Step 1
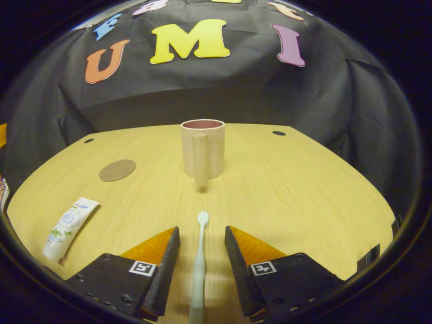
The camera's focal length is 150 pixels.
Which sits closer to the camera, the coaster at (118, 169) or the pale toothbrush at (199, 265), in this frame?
The pale toothbrush.

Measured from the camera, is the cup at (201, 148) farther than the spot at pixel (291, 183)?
No.

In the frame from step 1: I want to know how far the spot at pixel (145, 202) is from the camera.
19.6 cm.

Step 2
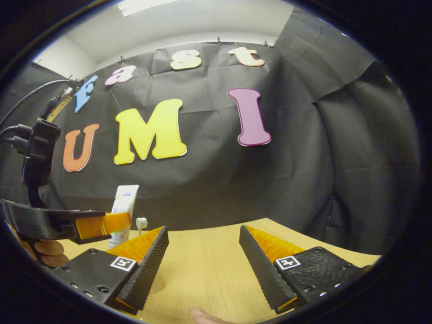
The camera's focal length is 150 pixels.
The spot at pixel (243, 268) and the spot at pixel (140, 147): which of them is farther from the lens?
The spot at pixel (140, 147).

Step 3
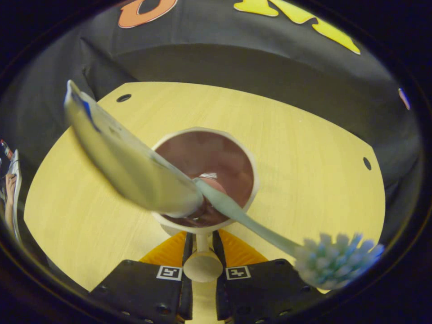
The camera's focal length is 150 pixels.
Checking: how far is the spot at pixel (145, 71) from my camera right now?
38.9 cm.

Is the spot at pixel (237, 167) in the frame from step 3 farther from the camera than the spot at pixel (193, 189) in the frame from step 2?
No.

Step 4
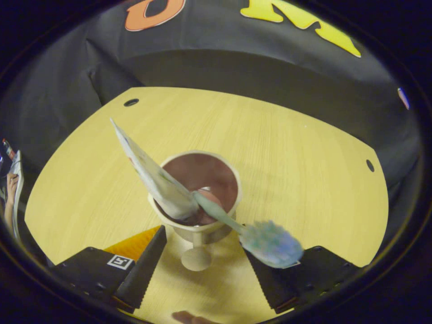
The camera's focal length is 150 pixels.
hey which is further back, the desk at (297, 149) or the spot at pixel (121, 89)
The spot at pixel (121, 89).

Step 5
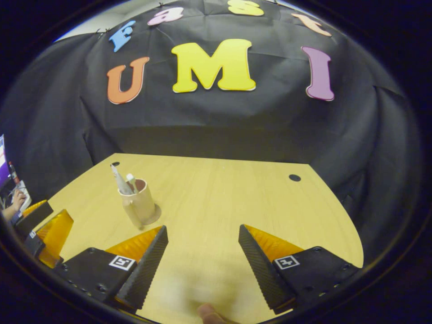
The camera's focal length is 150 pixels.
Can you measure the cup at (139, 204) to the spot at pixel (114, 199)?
18.1 cm.

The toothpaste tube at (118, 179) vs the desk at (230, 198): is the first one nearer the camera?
Yes.

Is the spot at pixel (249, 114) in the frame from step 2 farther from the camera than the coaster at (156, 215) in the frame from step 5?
Yes.

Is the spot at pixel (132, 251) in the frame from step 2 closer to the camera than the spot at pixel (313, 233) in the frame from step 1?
Yes.

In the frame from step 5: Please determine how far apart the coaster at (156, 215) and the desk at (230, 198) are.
22.7 cm.

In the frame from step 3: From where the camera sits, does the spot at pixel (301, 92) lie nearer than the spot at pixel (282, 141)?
No.

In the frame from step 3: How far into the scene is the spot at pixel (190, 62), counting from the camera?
34.5 cm.

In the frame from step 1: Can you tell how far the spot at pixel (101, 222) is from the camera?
14.3 cm.

